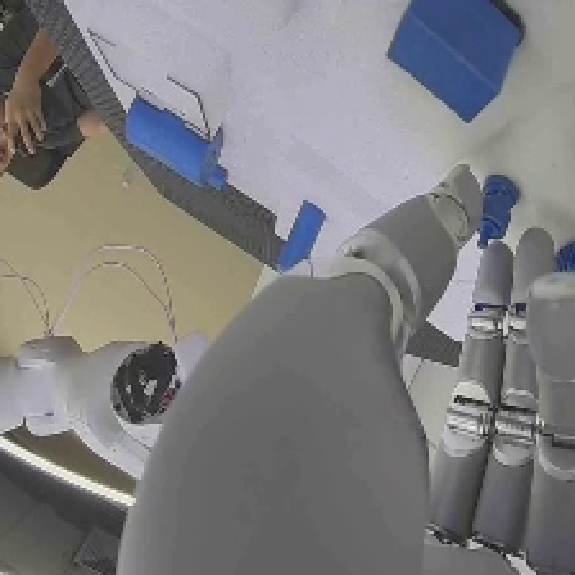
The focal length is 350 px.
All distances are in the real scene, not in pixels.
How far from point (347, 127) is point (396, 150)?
22mm

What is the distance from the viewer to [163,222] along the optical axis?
1.753 m

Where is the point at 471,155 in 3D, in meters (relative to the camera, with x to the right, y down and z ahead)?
(0.058, -0.037, 0.101)

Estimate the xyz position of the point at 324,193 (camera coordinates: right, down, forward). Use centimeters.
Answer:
(2.0, -4.2, 19.4)

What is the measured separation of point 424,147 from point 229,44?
88 mm

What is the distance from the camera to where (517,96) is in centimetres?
6.5

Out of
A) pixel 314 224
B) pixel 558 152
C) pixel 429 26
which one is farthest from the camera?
pixel 314 224

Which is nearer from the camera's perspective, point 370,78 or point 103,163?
point 370,78

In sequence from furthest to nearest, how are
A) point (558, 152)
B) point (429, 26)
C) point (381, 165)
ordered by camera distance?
1. point (381, 165)
2. point (558, 152)
3. point (429, 26)

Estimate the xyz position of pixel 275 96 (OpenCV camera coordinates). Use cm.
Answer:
(-0.8, -6.8, 15.2)

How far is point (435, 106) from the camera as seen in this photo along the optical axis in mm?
95

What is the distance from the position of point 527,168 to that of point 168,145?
0.200 meters

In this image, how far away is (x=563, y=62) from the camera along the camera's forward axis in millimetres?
50

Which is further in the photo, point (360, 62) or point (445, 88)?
point (360, 62)

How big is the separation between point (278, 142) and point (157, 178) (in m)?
0.446

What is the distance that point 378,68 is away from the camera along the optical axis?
3.67 inches

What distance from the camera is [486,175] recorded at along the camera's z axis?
0.105 meters

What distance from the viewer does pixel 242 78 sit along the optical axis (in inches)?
6.16

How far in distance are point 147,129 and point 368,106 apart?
15.5 centimetres

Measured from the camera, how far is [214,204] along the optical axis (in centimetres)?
48.8

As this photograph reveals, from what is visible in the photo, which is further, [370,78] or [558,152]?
[370,78]

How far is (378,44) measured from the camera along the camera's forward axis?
0.084 meters

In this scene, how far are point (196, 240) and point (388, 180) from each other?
165.9 centimetres
